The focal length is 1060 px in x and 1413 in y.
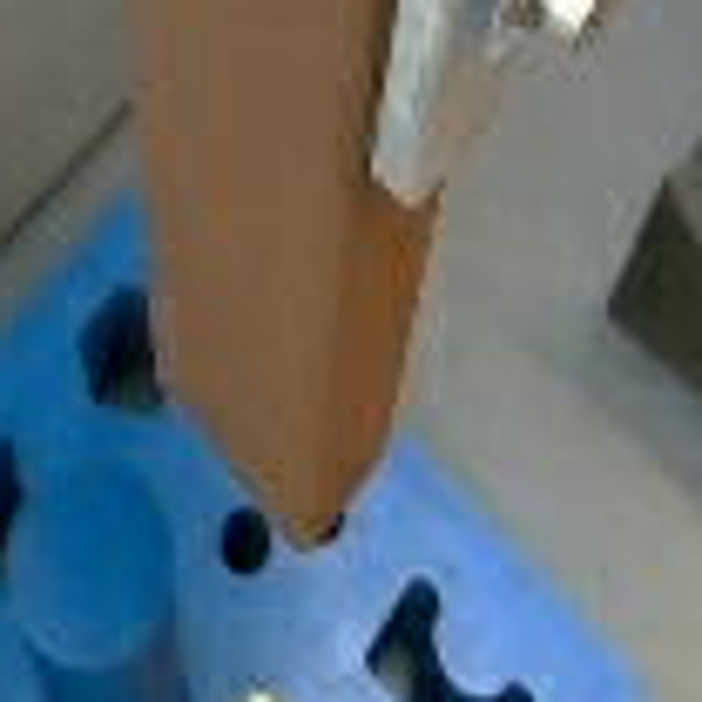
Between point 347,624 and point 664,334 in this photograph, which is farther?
point 664,334

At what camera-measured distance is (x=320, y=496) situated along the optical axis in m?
0.203

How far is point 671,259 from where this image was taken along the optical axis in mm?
435

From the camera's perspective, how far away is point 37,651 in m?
0.248

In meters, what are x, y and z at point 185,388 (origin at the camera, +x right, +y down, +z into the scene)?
(-0.035, 0.006, 0.223)

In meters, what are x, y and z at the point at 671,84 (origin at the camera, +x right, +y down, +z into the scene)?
(0.155, -0.098, 0.530)

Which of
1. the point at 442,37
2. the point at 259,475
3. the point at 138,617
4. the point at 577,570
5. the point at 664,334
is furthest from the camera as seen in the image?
the point at 664,334

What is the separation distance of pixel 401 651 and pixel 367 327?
24.6 centimetres

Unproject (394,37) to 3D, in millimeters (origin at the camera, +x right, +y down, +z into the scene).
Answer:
(5, -26, 117)

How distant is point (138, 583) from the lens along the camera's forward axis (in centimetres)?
25.4

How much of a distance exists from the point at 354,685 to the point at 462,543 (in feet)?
0.174

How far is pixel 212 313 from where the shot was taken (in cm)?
19.2

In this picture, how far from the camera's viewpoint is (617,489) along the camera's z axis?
0.447m

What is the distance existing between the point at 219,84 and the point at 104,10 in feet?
1.136

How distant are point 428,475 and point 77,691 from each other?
0.518 feet

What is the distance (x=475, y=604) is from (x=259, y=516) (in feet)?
0.249

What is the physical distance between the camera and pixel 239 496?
372 mm

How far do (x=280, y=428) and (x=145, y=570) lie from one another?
3.03 inches

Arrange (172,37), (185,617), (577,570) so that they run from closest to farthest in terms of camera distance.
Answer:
(172,37)
(185,617)
(577,570)

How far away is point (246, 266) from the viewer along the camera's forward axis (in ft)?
0.562

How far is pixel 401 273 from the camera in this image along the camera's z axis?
175 millimetres

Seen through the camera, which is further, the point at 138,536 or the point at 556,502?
the point at 556,502

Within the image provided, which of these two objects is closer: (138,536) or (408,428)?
(138,536)
